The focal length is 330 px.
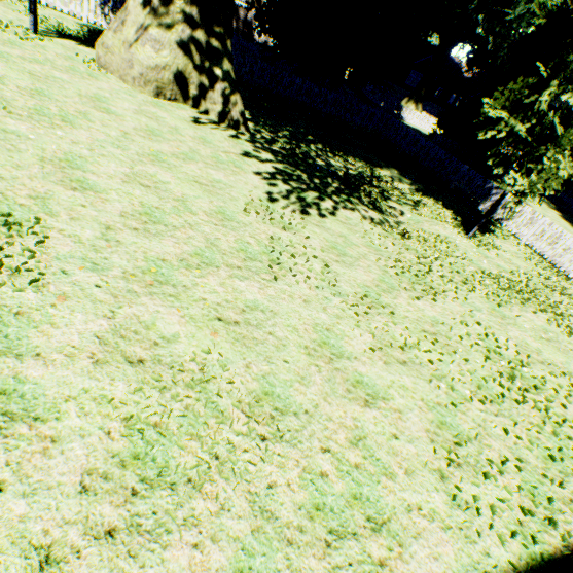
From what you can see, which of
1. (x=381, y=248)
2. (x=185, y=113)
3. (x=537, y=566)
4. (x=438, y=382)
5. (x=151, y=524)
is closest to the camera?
(x=151, y=524)

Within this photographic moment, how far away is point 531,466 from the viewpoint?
16.2ft

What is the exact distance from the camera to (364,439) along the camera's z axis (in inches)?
161

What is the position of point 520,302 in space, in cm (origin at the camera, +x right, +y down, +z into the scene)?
(641, 42, 941)

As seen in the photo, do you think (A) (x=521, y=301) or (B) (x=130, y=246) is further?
(A) (x=521, y=301)

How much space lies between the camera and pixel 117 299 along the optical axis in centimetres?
407

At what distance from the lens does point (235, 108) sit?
1100cm

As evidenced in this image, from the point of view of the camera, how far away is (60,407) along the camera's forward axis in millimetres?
2976

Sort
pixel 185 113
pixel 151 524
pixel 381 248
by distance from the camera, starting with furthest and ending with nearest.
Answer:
pixel 185 113
pixel 381 248
pixel 151 524

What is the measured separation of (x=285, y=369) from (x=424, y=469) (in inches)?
79.0

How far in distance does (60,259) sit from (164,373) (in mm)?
2135

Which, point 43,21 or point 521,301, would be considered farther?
point 43,21

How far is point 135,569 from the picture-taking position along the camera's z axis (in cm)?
246

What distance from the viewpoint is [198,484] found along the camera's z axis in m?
2.98

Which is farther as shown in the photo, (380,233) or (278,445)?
(380,233)

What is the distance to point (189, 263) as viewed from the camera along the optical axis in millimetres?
5105

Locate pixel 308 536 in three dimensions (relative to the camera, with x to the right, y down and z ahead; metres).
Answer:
(0.19, 2.24, 3.10)

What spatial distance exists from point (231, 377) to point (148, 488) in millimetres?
1386

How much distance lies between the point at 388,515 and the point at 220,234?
4743mm

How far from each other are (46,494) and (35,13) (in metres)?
14.5

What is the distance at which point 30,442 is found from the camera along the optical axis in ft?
8.89

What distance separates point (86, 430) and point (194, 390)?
106 cm

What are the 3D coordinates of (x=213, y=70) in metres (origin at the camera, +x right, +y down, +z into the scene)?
(-2.41, -7.11, 10.34)
